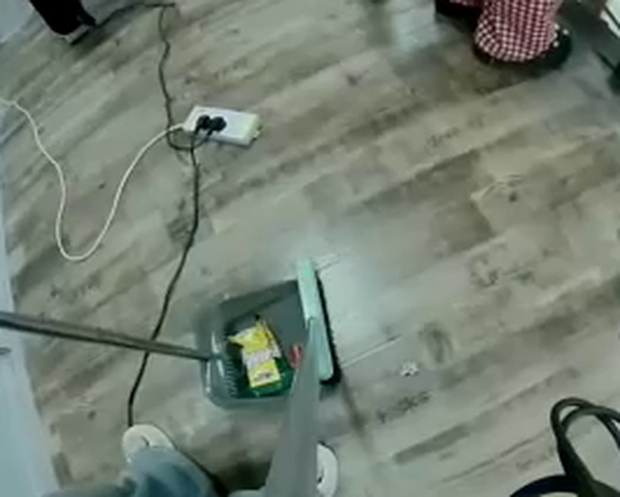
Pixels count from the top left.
Input: Find the depth of the dustpan at pixel x=231, y=379. Use a full sentence.
Output: The dustpan at pixel x=231, y=379 appears at a camera distance of 67.1 cm.
Input: What distance separates point x=36, y=166 from the camera? Tell me briefly.
Output: The image puts point x=36, y=166 at a depth of 109.4 cm.
Input: How far are point x=541, y=306 and the dustpan at pixel x=231, y=379 from each other? Use a full sentence.
Output: The dustpan at pixel x=231, y=379 lies at a distance from point x=541, y=306 of about 65.0 cm.
